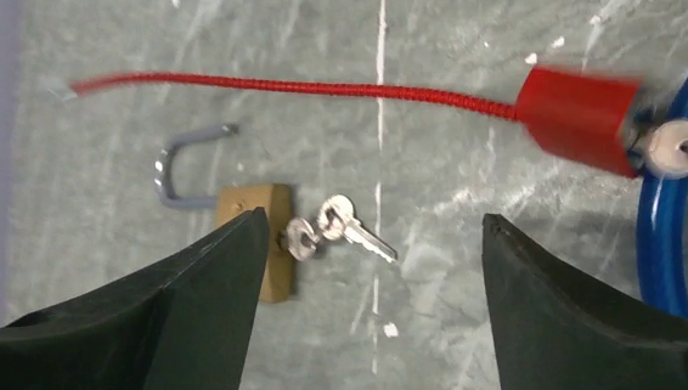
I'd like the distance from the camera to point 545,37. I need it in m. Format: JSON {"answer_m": 0.17}
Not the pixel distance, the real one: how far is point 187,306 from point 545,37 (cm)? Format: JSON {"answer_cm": 14}
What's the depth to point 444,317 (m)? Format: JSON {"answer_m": 0.20}
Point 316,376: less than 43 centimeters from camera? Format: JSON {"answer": true}
